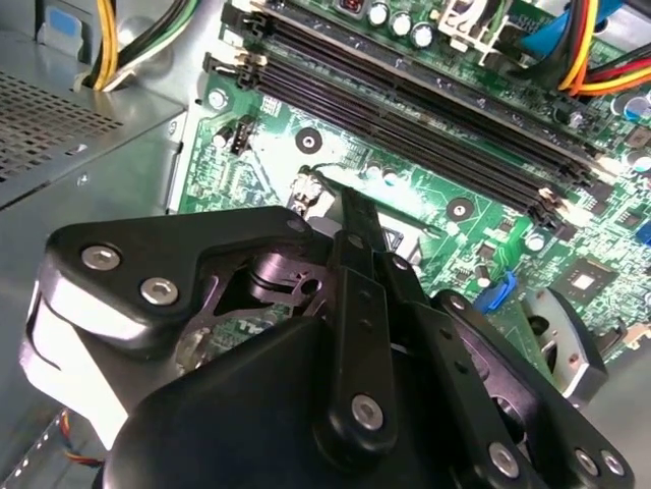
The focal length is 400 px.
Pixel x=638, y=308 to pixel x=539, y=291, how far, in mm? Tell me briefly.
Measured in 3D, the distance from pixel x=638, y=308 to pixel x=539, y=291 is 65 millimetres.
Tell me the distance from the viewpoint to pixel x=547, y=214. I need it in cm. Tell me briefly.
The distance between the lens and pixel x=547, y=214 is 16.2 centimetres.
